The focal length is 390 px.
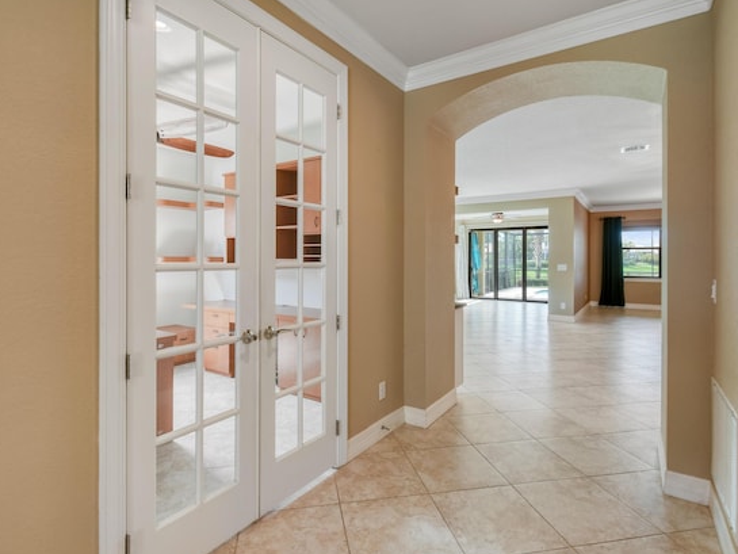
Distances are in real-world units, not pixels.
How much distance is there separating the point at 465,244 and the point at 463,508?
1151 centimetres

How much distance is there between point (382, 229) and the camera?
290 cm

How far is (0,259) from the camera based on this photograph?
112 centimetres

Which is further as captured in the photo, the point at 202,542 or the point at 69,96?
the point at 202,542

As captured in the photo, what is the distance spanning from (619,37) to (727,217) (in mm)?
1285

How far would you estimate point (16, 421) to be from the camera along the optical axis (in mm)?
1161

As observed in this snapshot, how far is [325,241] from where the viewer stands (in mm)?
2399

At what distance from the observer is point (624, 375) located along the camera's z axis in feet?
15.1

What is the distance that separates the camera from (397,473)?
7.99 feet

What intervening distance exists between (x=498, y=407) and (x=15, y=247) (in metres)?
3.54

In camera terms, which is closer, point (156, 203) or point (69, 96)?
point (69, 96)

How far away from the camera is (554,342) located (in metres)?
6.49

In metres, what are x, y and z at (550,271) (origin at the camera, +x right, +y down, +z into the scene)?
(3.98, -0.12, 8.71)

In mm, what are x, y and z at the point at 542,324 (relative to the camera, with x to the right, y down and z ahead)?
(3613, 985, 8275)

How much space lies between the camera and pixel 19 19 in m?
1.15

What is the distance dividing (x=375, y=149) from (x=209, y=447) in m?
2.14

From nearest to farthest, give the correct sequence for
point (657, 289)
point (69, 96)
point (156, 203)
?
point (69, 96)
point (156, 203)
point (657, 289)

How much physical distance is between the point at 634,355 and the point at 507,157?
3.30 metres

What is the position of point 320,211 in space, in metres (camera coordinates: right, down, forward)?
(-0.30, -0.40, 2.42)

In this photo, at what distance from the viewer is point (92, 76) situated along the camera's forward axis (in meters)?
1.30

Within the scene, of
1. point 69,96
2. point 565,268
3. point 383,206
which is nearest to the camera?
point 69,96

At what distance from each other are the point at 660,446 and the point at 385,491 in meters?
1.86
